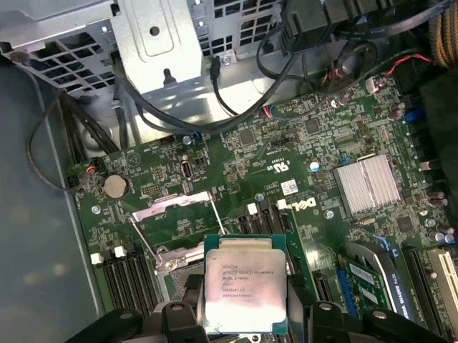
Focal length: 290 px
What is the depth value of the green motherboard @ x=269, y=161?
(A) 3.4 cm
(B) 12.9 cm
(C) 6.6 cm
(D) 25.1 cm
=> D
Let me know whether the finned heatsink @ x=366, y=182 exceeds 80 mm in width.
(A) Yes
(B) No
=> B
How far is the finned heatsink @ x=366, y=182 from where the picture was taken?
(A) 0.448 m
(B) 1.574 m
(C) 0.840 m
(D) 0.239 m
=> D
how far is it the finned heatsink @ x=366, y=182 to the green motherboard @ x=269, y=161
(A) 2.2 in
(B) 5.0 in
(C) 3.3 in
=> C
